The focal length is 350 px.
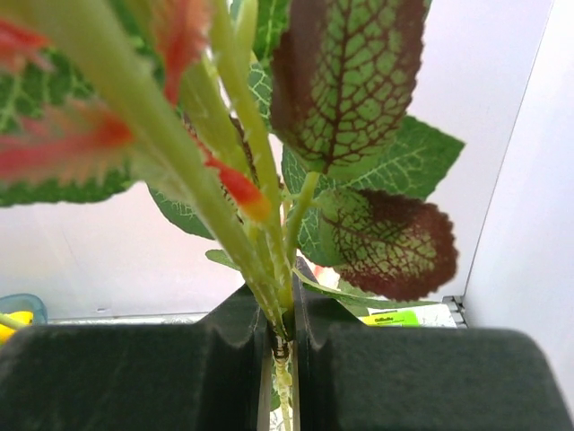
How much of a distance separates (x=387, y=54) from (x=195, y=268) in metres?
0.678

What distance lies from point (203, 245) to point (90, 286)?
0.276 meters

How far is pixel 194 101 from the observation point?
0.066 metres

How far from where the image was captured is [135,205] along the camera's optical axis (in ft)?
2.062

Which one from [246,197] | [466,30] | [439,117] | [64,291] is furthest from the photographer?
[64,291]

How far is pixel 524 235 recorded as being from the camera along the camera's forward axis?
52.5 cm

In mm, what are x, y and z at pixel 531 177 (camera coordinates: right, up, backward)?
(353, 61, -504)

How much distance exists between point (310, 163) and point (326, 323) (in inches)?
1.51

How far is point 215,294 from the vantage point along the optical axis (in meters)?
0.740

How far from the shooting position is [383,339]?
34 mm

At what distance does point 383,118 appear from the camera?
0.079 meters

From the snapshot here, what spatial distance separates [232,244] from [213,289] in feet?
2.264

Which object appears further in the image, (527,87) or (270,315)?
(527,87)

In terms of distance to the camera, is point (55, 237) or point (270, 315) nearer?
point (270, 315)

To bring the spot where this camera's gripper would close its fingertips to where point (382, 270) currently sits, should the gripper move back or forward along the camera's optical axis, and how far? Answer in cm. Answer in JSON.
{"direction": "back", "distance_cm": 5.4}

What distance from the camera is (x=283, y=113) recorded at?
0.272ft

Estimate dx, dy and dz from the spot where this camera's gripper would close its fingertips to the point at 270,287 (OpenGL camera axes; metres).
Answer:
(-0.003, 0.001, 0.056)

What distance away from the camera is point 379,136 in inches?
3.25

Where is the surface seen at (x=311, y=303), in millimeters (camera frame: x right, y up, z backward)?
(6, -22, -93)

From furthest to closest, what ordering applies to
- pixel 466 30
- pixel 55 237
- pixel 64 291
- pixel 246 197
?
1. pixel 64 291
2. pixel 55 237
3. pixel 466 30
4. pixel 246 197

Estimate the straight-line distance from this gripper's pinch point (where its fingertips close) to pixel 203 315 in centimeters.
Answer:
65.3

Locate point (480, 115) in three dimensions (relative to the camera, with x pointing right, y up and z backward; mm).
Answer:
(294, 158, -532)

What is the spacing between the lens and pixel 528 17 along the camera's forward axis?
45.9 centimetres

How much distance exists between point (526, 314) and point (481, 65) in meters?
0.373

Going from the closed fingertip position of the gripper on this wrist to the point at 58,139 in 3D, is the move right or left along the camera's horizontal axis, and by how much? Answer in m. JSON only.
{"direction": "left", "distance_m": 0.034}

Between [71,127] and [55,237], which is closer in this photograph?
[71,127]

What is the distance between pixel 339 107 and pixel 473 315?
75.1 centimetres
